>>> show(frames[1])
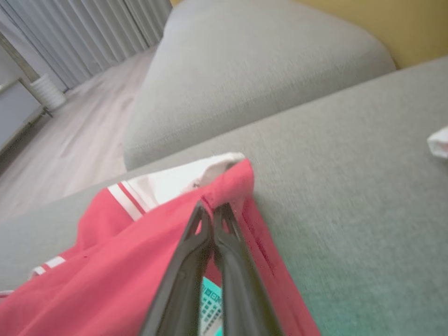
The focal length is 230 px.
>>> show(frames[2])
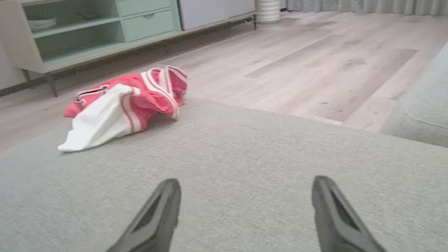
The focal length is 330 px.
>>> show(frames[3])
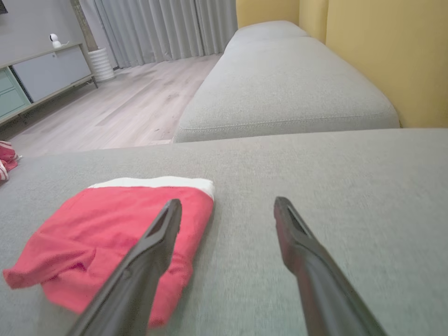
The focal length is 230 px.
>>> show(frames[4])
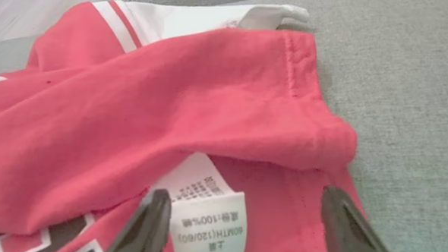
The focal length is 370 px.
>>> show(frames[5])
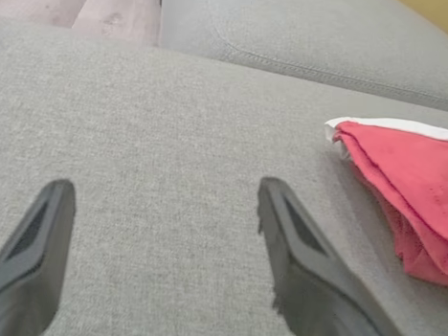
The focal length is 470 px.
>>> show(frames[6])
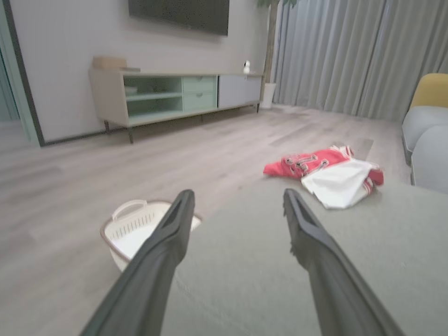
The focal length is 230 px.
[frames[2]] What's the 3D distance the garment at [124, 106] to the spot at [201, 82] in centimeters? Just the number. 143.3
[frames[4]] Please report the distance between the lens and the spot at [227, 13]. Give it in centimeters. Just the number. 21.9
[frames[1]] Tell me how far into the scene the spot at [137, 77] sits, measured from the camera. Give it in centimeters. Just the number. 229.6
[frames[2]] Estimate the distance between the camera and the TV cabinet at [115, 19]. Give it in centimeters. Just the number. 209.4
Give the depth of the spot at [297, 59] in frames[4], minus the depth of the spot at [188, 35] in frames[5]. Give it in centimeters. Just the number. -56.9
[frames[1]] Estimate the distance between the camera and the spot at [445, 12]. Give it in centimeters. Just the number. 33.3
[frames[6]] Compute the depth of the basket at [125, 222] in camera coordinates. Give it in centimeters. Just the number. 71.9
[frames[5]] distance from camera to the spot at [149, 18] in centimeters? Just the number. 162.6
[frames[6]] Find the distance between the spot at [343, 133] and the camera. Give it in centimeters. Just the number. 235.5
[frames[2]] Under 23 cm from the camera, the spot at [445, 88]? No
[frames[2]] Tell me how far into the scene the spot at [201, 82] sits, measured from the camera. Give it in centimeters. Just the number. 186.3
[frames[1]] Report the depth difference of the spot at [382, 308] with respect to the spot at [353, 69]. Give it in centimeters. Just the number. -28.8
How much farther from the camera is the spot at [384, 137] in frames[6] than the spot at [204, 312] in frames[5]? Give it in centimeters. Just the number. 206.4
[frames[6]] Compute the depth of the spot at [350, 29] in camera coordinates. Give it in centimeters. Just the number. 310.5
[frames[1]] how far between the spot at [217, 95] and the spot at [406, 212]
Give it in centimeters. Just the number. 36.3
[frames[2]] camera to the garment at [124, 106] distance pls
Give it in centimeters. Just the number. 44.6
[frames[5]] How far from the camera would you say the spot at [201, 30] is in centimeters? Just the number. 71.2
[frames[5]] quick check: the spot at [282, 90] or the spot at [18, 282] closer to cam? spot at [18, 282]
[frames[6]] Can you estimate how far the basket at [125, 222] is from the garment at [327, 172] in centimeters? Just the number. 60.7
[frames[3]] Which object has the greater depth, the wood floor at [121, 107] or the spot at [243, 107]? wood floor at [121, 107]
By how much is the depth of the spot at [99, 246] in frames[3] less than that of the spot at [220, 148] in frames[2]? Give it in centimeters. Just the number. 18.3
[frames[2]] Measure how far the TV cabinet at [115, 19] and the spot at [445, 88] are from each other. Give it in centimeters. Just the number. 194.7
